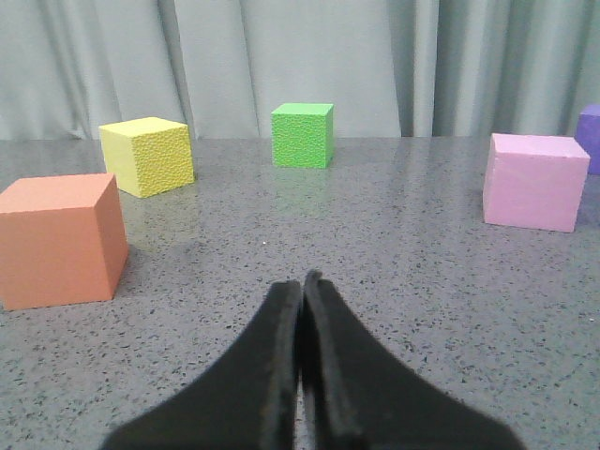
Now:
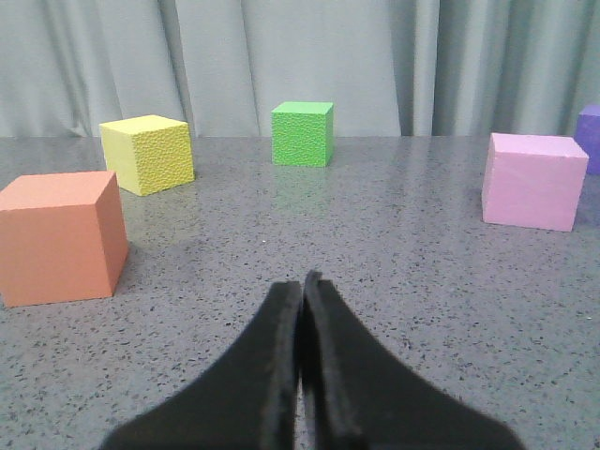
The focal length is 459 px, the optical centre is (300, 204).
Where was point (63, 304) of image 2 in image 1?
[62, 307]
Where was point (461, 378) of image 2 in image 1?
[463, 380]
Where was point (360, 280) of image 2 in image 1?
[361, 282]
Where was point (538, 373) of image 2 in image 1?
[541, 376]
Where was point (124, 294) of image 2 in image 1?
[123, 297]
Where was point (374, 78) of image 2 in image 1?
[374, 79]
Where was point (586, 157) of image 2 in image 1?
[587, 157]
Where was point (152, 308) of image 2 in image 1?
[152, 311]
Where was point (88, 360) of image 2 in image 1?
[88, 364]
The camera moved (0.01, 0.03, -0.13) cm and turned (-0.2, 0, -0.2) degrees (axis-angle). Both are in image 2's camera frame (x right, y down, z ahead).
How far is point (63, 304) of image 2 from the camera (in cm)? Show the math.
Match in image 1: (62, 307)
Lens distortion: small
Corrected for the turn = (62, 307) rotated by (0.2, 0, 0.2) degrees = (62, 304)
Disparity in x = 62 - 63 = -1 px, too small to triangulate
Estimated depth: about 27.6 cm
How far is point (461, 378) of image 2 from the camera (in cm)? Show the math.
Match in image 1: (463, 380)
Lens distortion: small
Corrected for the turn = (463, 380) rotated by (0.2, 0, 0.2) degrees = (462, 379)
Disparity in x = 462 - 461 = 1 px, too small to triangulate
Estimated depth: about 21.6 cm
